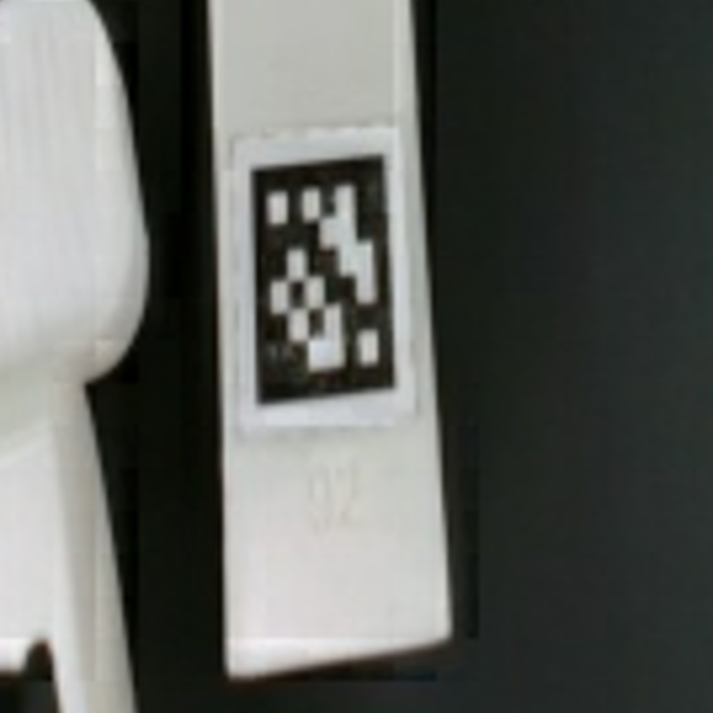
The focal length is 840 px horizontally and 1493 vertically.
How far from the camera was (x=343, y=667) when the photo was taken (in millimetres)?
144

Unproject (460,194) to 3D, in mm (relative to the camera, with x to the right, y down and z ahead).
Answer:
(19, -17, 155)

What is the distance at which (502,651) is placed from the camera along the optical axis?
145mm

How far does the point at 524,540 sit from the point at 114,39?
3.58 inches

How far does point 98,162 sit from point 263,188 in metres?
0.029

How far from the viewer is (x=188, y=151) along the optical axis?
15.4 cm

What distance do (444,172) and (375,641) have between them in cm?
5.9

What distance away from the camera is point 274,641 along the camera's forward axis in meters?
0.115

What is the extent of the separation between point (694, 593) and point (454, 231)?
55 millimetres

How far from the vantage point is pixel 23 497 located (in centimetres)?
11.7

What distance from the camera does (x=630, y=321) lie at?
0.501ft

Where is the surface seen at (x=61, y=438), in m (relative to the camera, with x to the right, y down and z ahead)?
(-0.043, 0.007, 0.122)

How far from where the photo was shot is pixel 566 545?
0.484 feet

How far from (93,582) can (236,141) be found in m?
0.043

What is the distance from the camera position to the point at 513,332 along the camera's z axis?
152mm

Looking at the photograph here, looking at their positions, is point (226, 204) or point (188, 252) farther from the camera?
point (188, 252)

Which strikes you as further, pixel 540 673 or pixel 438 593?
pixel 540 673

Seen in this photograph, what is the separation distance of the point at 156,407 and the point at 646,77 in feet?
0.319

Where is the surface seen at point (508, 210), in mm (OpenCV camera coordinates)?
(28, -15, 155)

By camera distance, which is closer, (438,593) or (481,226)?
(438,593)

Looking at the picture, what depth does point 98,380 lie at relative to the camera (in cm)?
14.9
